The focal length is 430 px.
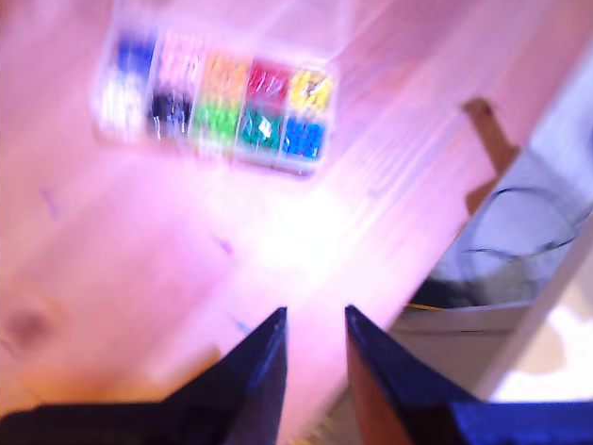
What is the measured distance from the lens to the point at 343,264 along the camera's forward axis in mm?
244

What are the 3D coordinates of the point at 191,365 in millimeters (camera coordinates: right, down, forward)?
(-54, 73, 220)

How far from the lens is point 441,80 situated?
0.275 meters

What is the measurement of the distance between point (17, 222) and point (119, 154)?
5.9cm

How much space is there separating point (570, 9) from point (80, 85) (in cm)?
33.1

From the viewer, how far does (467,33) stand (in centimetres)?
28.5

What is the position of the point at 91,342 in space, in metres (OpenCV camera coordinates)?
(-0.101, 0.059, 0.212)

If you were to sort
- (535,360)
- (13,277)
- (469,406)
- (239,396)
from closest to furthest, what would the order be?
(469,406) < (239,396) < (13,277) < (535,360)

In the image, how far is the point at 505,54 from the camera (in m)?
0.288

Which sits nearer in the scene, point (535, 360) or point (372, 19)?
point (535, 360)

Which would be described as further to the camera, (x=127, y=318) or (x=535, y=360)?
(x=535, y=360)

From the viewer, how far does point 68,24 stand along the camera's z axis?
0.235 metres

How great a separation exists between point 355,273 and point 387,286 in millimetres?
21

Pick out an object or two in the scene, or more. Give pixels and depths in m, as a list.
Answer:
- box [215, 100]: 0.235 m

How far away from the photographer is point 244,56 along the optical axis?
24.4cm

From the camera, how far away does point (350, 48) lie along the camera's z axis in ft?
0.873

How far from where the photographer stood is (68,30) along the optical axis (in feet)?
0.771

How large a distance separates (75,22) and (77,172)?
0.085 metres
